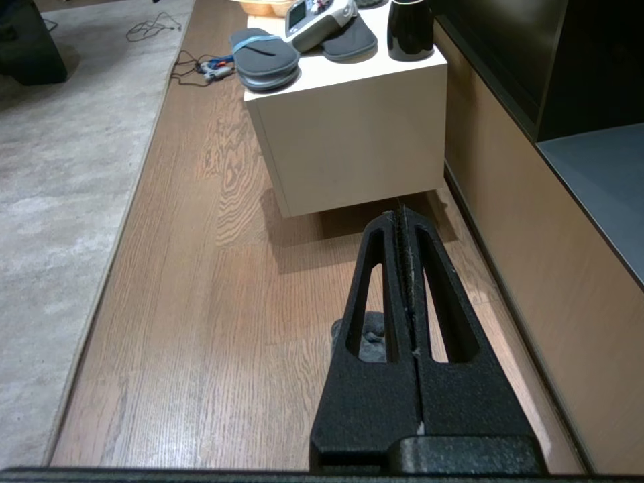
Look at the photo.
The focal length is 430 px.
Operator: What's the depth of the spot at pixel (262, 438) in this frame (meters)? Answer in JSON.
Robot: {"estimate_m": 0.763}
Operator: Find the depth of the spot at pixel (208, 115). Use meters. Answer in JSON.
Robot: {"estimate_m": 1.588}
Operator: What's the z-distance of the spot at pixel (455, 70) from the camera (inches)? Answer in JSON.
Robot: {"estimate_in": 35.3}
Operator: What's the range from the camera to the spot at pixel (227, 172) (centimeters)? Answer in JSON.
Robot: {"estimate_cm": 132.9}
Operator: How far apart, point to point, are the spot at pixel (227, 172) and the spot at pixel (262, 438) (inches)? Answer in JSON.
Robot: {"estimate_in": 31.9}
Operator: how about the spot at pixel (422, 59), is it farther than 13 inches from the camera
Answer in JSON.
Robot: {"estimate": true}
